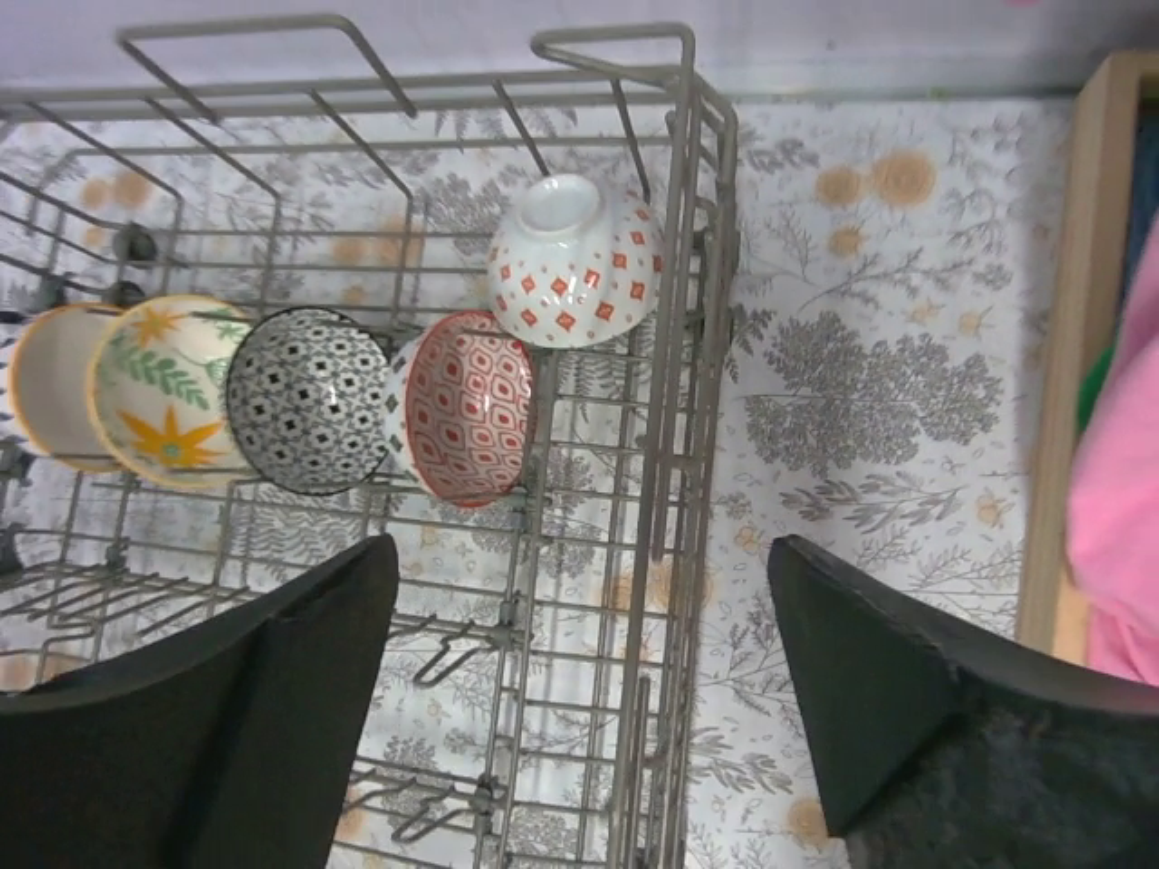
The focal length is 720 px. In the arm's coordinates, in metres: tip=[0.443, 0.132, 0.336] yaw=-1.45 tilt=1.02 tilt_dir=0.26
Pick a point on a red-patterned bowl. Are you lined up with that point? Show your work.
Red-patterned bowl: at (457, 424)
Going straight down, the gripper lands at: (658, 541)
Offset right in the picture ≈ -0.157 m
Offset up in the picture ≈ 0.078 m
Picture right, in the arm's axes = (cos(yaw), sin(yaw)) = (cos(-1.45), sin(-1.45)) = (0.121, -0.993)
Picture up, in the arm's axes = (-sin(yaw), cos(yaw)) = (0.993, 0.121)
Move = offset right × picture right + offset up × picture up = -0.157 × (0.121, -0.993) + 0.078 × (0.993, 0.121) = (0.058, 0.165) m
Target = tip + move = (0.443, 0.132) + (0.058, 0.165) = (0.501, 0.297) m
Length of the move = √(0.058² + 0.165²) = 0.175 m
Lined up (within 0.02 m)? 0.175 ≥ 0.02, so no
